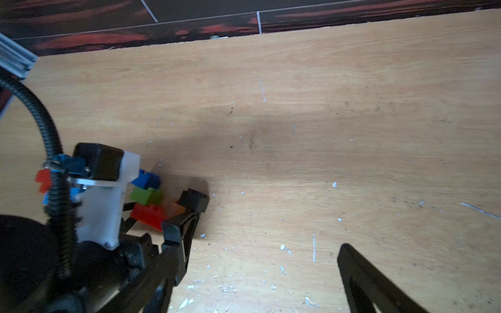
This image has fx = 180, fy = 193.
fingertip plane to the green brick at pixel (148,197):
6in.
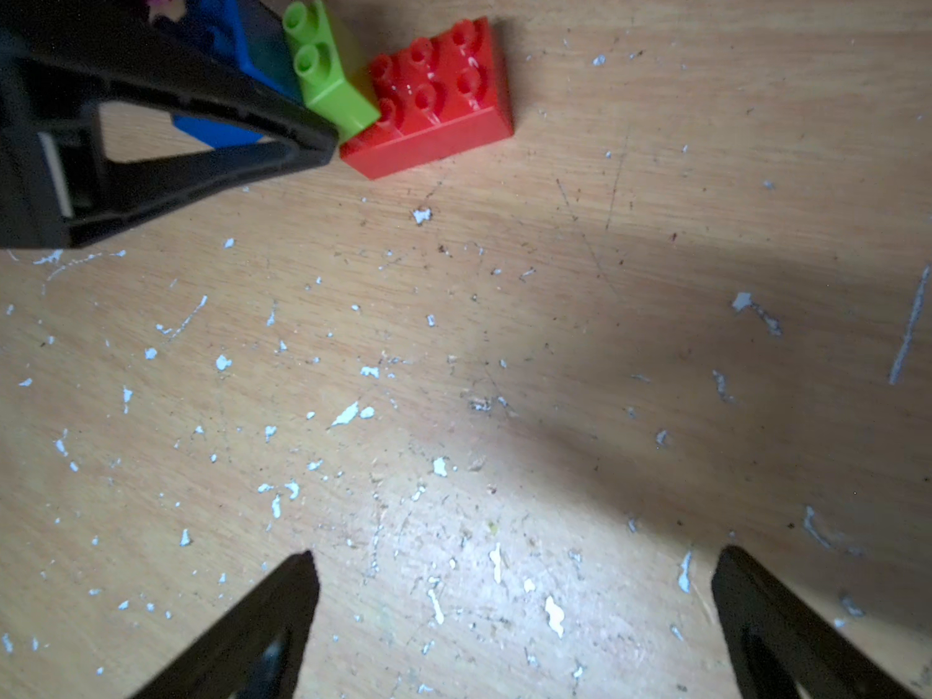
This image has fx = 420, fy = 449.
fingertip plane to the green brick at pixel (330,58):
4in.
